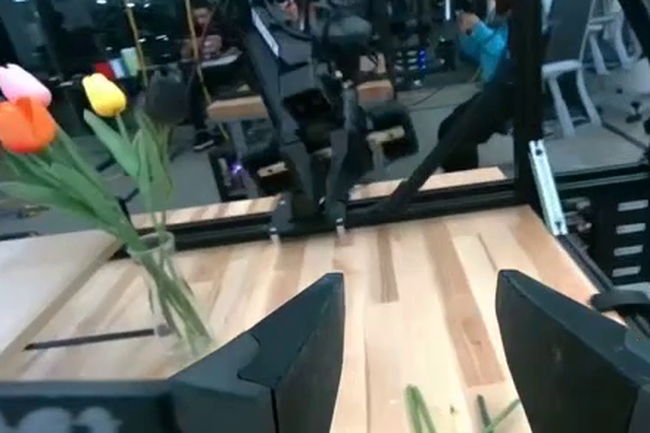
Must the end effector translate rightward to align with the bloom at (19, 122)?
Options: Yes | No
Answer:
No
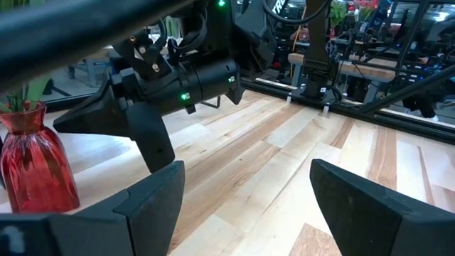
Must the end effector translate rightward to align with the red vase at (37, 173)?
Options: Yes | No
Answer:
No
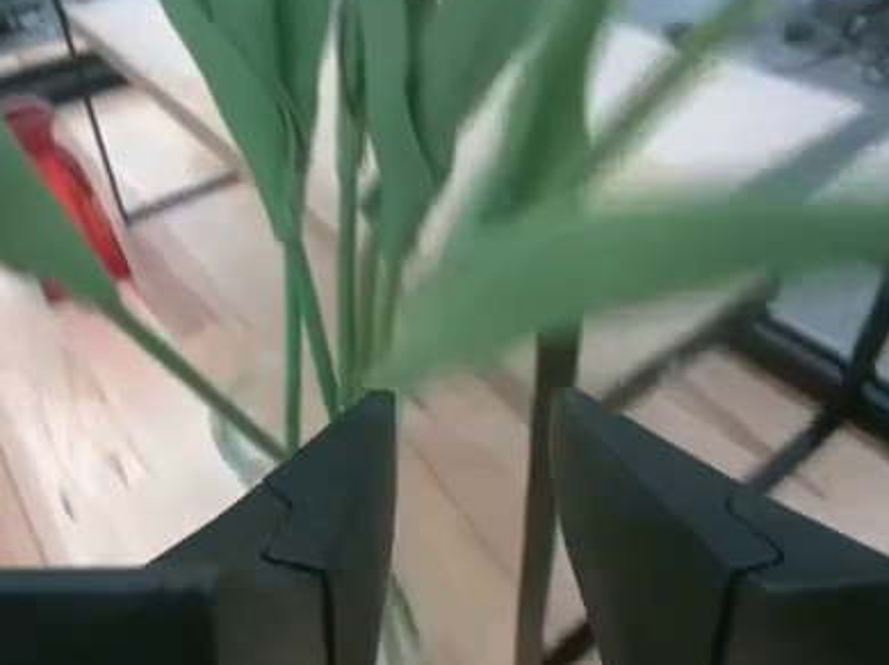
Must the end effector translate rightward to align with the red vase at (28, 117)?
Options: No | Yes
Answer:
No
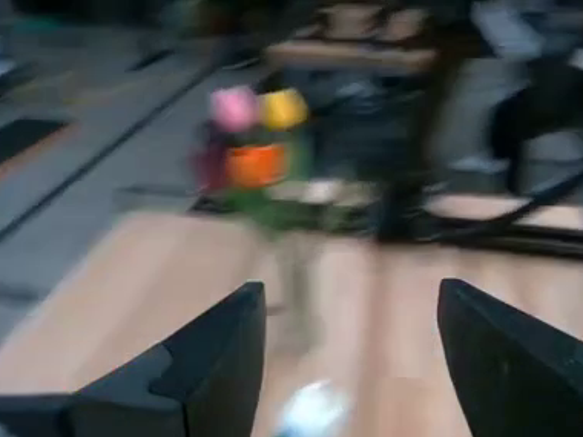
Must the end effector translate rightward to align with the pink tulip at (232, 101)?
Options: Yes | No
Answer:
No
